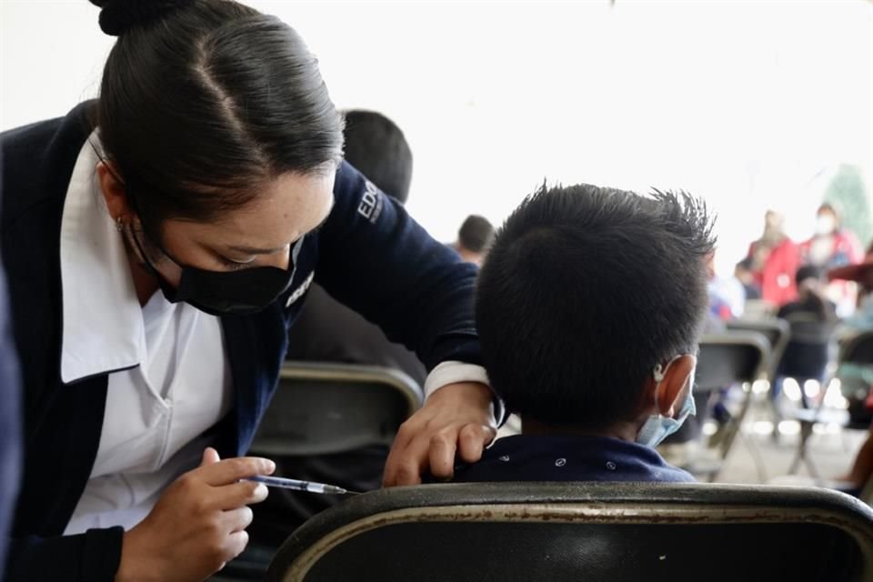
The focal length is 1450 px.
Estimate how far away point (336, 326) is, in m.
2.023
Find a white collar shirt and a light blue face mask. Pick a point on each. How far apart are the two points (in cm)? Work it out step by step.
White collar shirt: at (135, 363), depth ≈ 135.5 cm
Light blue face mask: at (661, 421), depth ≈ 129.5 cm
Offset in the image plane ≈ 48.4 cm
Depth offset = 135.5 - 129.5 = 6.0 cm
Distance = √(offset in the image plane² + depth offset²) = √(48.4² + 6.0²) = 48.8 cm
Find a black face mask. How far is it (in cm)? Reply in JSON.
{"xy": [225, 285], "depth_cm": 131.3}
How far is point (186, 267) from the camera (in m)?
1.298
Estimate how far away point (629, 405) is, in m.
1.276
